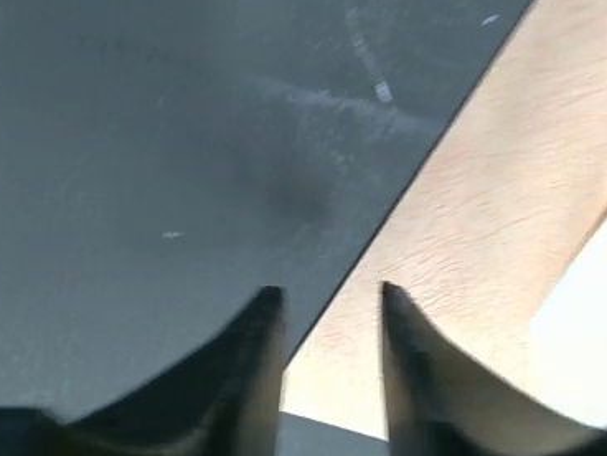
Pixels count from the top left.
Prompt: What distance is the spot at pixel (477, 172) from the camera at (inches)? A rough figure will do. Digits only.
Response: 7

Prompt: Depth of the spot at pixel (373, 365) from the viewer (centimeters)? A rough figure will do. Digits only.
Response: 19

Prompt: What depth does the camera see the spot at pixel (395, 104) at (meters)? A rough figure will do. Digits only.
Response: 0.16

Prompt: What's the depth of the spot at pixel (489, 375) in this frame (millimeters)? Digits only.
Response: 92

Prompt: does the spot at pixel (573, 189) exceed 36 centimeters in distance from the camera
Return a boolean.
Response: False

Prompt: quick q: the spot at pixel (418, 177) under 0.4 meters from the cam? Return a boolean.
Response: True

